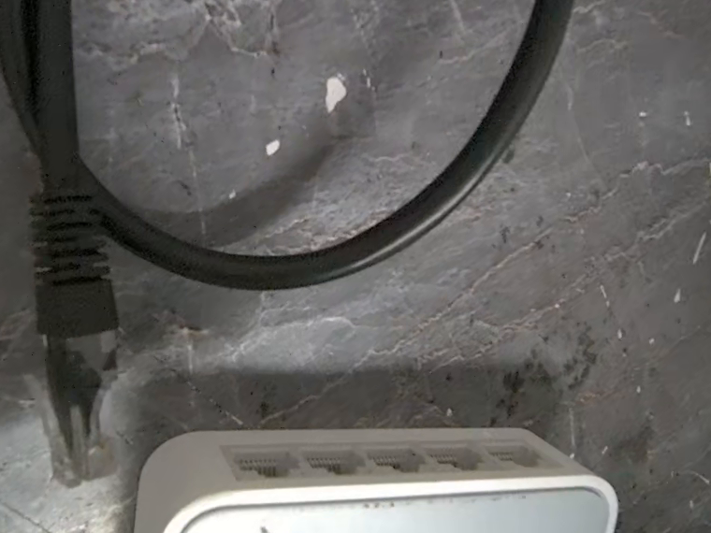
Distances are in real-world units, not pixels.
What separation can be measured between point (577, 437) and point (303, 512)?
0.295 ft

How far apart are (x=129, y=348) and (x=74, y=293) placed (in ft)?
0.092

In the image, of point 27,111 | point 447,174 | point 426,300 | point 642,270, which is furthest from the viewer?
point 642,270

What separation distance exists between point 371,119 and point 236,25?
33 mm

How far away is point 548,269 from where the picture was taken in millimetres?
161

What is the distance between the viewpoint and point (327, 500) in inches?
4.64

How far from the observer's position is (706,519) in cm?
20.9

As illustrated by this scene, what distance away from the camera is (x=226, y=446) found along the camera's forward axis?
4.84 inches

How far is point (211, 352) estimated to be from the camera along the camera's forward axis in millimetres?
125

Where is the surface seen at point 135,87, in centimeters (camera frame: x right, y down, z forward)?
(-4.0, -3.0, 10.8)

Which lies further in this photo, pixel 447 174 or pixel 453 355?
pixel 453 355

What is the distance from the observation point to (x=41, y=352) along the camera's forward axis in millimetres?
109

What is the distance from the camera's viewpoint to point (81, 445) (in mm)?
95

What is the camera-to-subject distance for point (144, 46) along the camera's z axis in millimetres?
107

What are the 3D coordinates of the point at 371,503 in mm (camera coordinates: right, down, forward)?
(2, 42, 122)

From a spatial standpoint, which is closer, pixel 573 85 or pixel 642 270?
pixel 573 85

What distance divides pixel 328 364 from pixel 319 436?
0.014m

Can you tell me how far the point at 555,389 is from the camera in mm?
170

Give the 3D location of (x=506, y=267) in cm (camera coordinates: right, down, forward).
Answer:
(3.3, 0.0, 15.5)

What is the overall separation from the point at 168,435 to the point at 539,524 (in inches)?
3.14

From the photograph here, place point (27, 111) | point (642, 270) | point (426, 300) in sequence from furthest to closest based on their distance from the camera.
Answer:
point (642, 270)
point (426, 300)
point (27, 111)

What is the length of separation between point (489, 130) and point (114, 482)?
9.5 cm

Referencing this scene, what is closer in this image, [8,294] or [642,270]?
[8,294]
